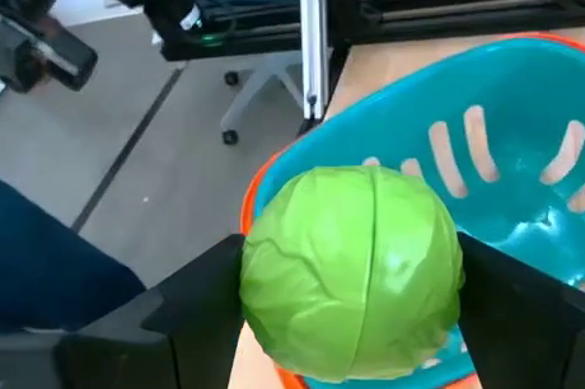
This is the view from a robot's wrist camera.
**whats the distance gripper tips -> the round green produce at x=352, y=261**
27 mm

